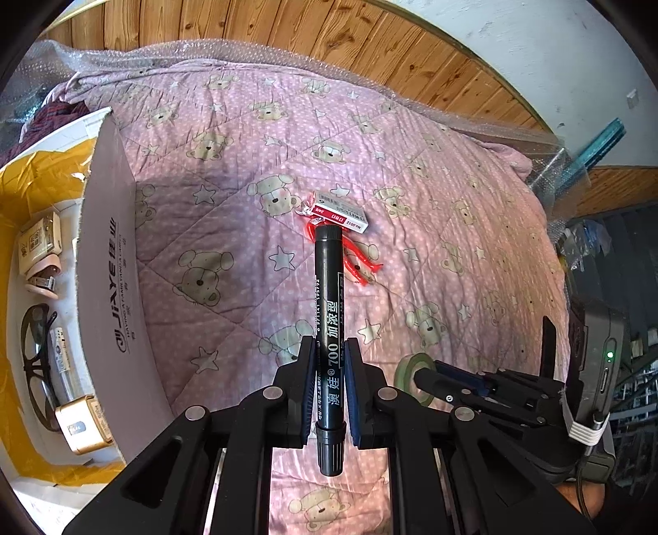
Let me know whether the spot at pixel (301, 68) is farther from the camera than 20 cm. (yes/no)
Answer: yes
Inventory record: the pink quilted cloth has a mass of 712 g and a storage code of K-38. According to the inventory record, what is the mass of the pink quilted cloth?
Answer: 712 g
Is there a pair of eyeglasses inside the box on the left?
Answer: Yes, there is.
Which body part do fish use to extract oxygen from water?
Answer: Fish use their gills to extract oxygen from water.
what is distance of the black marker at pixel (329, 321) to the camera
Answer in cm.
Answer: 11.5 cm
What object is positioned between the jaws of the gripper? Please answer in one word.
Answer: Marker
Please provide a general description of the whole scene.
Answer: A black gripper extends over a pink quilted cloth decorated with bears and stars, with a marker between its jaws. An open box containing eyeglasses and several small items stands on the left, while a small red-and-white packet and a roll of green tape lie on the cloth. Wooden panelling is visible along the top, and black equipment with a green indicator light is on the right.
